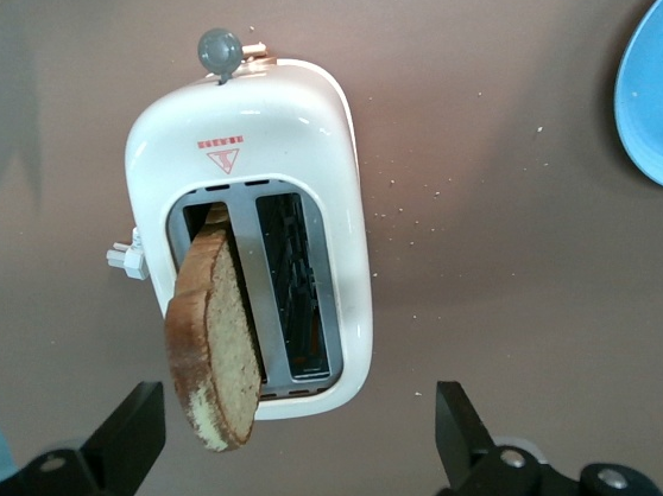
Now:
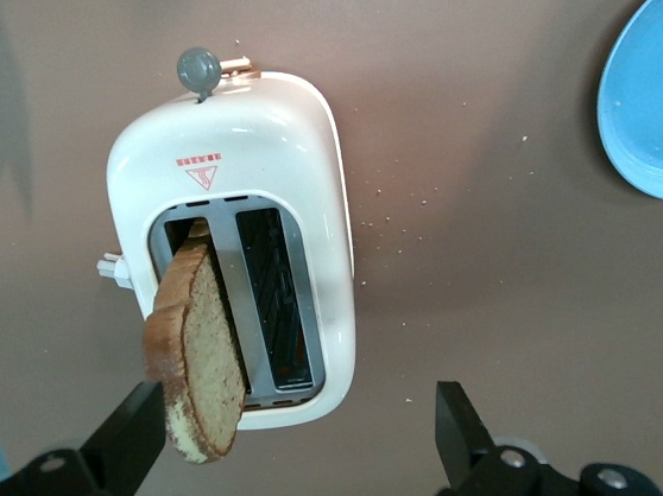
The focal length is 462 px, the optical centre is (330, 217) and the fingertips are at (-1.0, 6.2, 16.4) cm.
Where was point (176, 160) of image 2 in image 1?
[197, 143]
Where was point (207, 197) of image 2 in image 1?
[227, 181]
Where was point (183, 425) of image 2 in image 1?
[205, 411]
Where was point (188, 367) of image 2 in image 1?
[211, 352]
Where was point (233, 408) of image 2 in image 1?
[250, 397]
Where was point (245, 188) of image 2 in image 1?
[267, 171]
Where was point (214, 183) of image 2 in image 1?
[235, 166]
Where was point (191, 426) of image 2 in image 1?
[213, 412]
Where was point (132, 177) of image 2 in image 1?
[151, 161]
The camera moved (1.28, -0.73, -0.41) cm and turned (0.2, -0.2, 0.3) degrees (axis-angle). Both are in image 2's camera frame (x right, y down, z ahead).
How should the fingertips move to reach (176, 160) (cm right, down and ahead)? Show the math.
In image 1: (197, 143)
Lens distortion: small
Without the rotation = (197, 143) rotated by (-0.2, 0.2, -0.3) degrees = (198, 145)
Parallax in x = 198 - 176 = 22 px
Pixels from centre = 198 - 330 = -132 px
Depth = (focal length * move right - pixels from centre * move ahead) / parallax = (462 * 1.28 - (-132) * (-0.41)) / 22 = (591.36 - 54.12) / 22 = 537.24 / 22 = 24.4 cm
Right of the camera = (x - centre x) * depth / focal length = (176 - 330) * 24.4 / 462 = -8.1 cm
Down from the camera = (y - centre y) * depth / focal length = (160 - 217) * 24.4 / 462 = -3.0 cm
Offset = (right, down, depth) - fingertips = (-8.1, -3.0, 24.4) - (-1.0, 6.2, 16.4) = (-7.1, -9.2, 8.0) cm
Between the fingers? no
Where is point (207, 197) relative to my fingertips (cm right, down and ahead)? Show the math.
In image 1: (227, 181)
Lens distortion: small
Without the rotation = (227, 181) rotated by (-0.2, 0.2, -0.3) degrees = (229, 183)
Parallax in x = 229 - 207 = 22 px
Pixels from centre = 229 - 330 = -101 px
Depth = (focal length * move right - pixels from centre * move ahead) / parallax = (462 * 1.28 - (-101) * (-0.41)) / 22 = (591.36 - 41.41) / 22 = 549.95 / 22 = 25.0 cm
Right of the camera = (x - centre x) * depth / focal length = (207 - 330) * 25.0 / 462 = -6.7 cm
Down from the camera = (y - centre y) * depth / focal length = (197 - 217) * 25.0 / 462 = -1.1 cm
Offset = (right, down, depth) - fingertips = (-6.7, -1.1, 25.0) - (-1.0, 6.2, 16.4) = (-5.7, -7.3, 8.6) cm
Between the fingers? no
